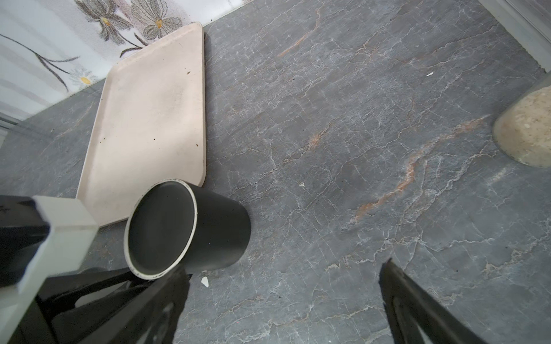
Q1. Which lies at the greater depth: the spot at (322, 98) or the spot at (265, 292)?
A1. spot at (322, 98)

Q2. Which lies at the greater depth: the spot at (481, 31) or the spot at (299, 29)?
A2. spot at (299, 29)

Q3. Which lies at the greater depth: the spot at (139, 192) or the spot at (346, 200)?
A3. spot at (139, 192)

Q4. Work out how far the spot at (303, 237) is from the camera's viewpoint. Measure in centimeters.
A4. 22.2

Q5. What is the Euclidean distance between the spot at (322, 98) and the spot at (265, 292) in centimeters?
A5. 24.0

Q6. What is the true 3D distance from the spot at (139, 192) to the spot at (303, 237) in centimeters?
A6. 27.9

